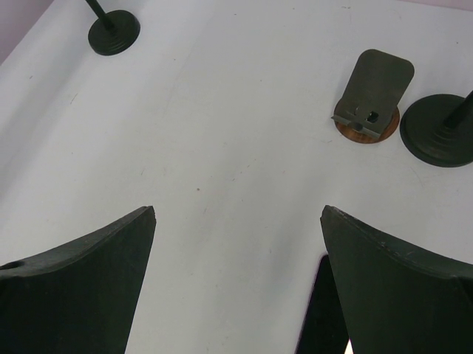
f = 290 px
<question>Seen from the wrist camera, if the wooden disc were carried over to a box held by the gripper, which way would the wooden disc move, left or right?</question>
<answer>left</answer>
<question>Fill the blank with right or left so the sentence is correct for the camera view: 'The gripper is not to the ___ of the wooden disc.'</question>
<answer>right</answer>
